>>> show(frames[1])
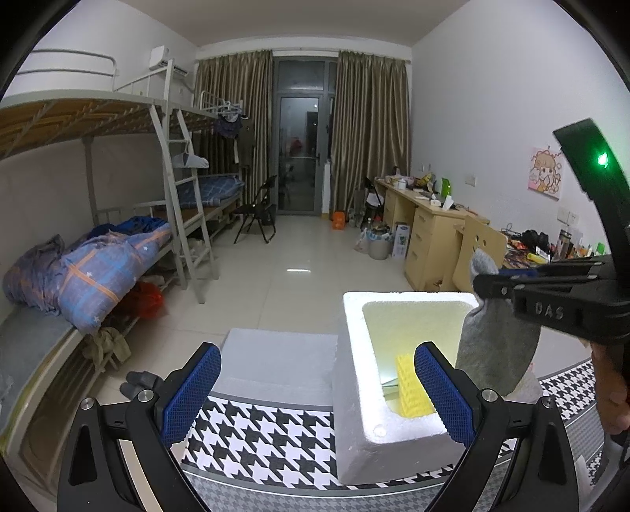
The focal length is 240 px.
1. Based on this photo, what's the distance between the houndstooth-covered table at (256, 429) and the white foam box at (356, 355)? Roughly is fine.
around 191 mm
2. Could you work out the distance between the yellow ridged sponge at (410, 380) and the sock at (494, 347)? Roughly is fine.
around 117 mm
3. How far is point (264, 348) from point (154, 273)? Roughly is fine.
around 1984 mm
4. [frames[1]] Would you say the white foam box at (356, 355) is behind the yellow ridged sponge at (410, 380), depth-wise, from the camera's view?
no
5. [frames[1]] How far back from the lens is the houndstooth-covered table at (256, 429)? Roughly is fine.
around 261 mm
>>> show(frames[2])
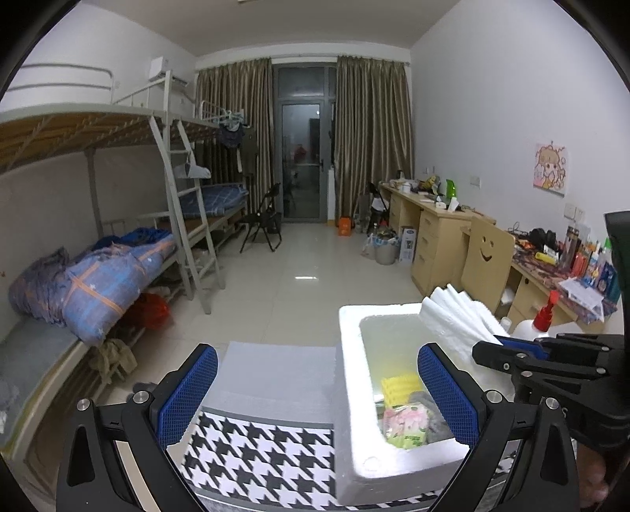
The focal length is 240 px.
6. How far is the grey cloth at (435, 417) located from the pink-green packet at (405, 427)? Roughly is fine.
around 32 mm
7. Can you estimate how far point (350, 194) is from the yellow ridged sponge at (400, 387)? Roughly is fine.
around 3459 mm
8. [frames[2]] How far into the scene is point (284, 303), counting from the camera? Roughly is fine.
around 1850 mm
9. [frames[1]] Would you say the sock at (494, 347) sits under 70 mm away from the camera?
no
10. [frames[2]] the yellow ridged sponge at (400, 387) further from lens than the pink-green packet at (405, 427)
yes
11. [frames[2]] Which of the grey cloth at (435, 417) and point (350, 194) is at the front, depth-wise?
the grey cloth at (435, 417)
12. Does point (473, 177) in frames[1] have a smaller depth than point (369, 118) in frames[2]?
yes
